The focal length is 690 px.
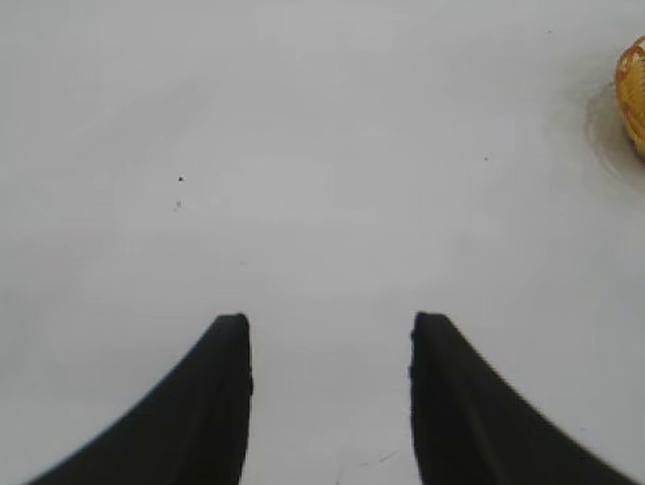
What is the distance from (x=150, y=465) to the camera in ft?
0.249

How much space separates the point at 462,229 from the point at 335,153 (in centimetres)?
9.2

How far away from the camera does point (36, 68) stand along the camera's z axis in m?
0.457

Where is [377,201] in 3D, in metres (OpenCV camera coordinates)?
(0.033, -0.025, 0.406)

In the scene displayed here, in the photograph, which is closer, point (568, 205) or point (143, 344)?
point (143, 344)

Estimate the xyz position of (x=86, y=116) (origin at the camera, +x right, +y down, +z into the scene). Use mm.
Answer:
(-149, -80, 435)

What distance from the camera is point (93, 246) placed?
38.4 centimetres

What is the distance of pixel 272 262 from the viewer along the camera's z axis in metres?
0.382

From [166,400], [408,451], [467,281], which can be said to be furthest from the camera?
[467,281]

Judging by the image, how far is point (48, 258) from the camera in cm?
37.9

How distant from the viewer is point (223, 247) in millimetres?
386

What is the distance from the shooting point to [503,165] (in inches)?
16.69

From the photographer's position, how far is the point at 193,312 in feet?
1.192

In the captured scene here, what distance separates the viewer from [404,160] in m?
0.424

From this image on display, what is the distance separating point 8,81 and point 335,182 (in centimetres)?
22.7

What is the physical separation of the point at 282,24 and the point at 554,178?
220 millimetres

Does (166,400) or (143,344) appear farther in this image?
(143,344)

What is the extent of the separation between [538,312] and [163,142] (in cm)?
24.3

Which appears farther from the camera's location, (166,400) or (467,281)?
(467,281)

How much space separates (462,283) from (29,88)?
302mm

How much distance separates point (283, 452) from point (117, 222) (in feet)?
0.528

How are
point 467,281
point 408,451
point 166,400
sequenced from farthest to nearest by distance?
point 467,281
point 408,451
point 166,400

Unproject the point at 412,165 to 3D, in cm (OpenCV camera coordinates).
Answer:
(5.5, -4.8, 42.2)
